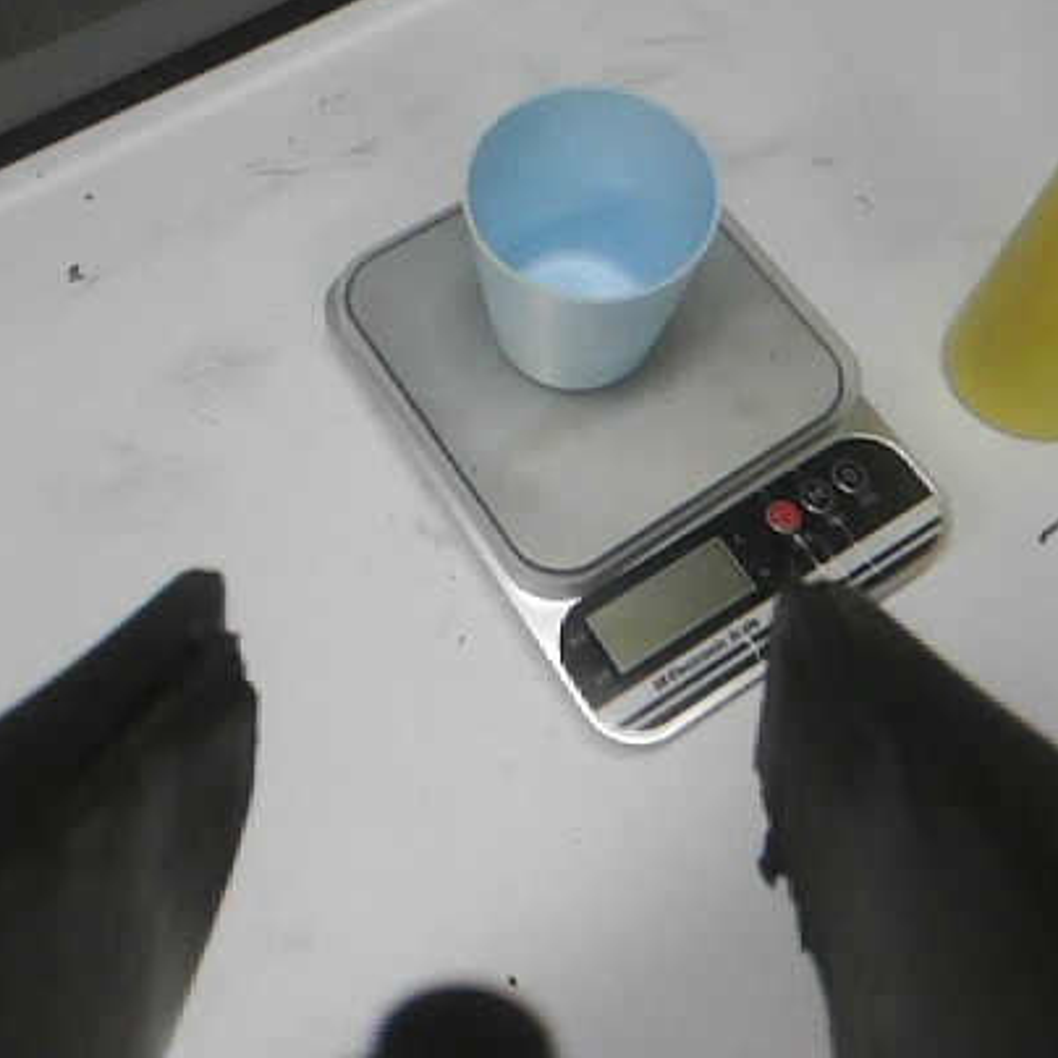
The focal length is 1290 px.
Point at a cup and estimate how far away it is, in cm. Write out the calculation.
Pixel: (590, 187)
Endpoints: (511, 358), (641, 98)
Size in the image = sqrt((641 - 511)^2 + (358 - 98)^2) = 291 px
True size ≈ 9.2 cm
Distance from the camera = focal length * true size / size in the image = 1290 * 9.2 / 291 = 40.8 cm
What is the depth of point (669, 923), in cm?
39.4
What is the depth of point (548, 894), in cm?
39.7
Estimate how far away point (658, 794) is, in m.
0.412
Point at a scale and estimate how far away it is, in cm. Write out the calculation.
Pixel: (642, 509)
Endpoints: (465, 528), (809, 307)
Size in the image = sqrt((809 - 465)^2 + (528 - 307)^2) = 409 px
True size ≈ 14.4 cm
Distance from the camera = focal length * true size / size in the image = 1290 * 14.4 / 409 = 45.4 cm
